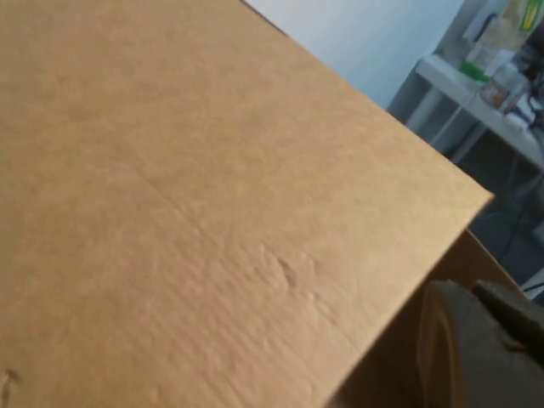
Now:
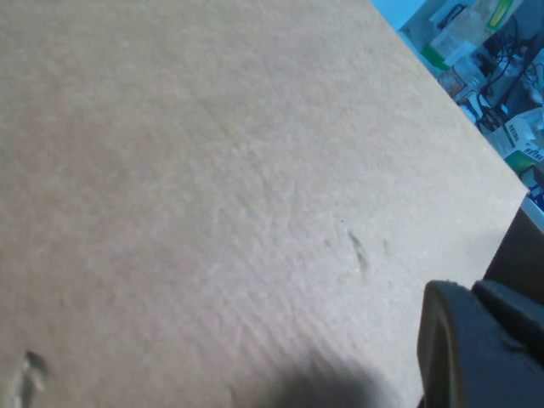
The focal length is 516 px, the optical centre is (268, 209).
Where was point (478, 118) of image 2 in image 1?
[530, 123]
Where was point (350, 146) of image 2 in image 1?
[287, 189]
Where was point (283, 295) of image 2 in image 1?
[210, 315]
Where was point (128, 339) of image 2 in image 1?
[78, 357]
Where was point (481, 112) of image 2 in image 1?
[533, 116]
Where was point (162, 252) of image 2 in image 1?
[108, 294]
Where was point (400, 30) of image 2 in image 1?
[433, 53]
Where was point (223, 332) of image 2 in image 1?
[154, 347]
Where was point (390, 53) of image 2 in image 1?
[339, 100]
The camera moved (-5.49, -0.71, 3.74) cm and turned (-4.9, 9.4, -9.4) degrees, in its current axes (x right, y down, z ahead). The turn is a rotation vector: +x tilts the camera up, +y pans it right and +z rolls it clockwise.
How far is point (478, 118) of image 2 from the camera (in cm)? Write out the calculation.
Match in image 1: (530, 123)
Lens distortion: small
With the camera's turn undone = (530, 123) rotated by (4.9, -9.4, 9.4) degrees = (447, 120)
Parallax in x = 447 - 478 = -31 px
Pixels from centre = 447 - 268 = 179 px
Depth = (focal length · move right - pixels from centre · move ahead) / parallax = (516 · (-5.49) - 179 · 3.74) / (-31) = (-2832.84 - 669.46) / (-31) = -3502.3 / (-31) = 113.0 cm
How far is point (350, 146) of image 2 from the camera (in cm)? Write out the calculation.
Match in image 1: (287, 189)
Lens distortion: small
With the camera's turn undone = (287, 189) rotated by (4.9, -9.4, 9.4) degrees = (209, 141)
Parallax in x = 209 - 350 = -141 px
Pixels from centre = 209 - 268 = -59 px
Depth = (focal length · move right - pixels from centre · move ahead) / parallax = (516 · (-5.49) - (-59) · 3.74) / (-141) = (-2832.84 - (-220.66)) / (-141) = -2612.18 / (-141) = 18.5 cm
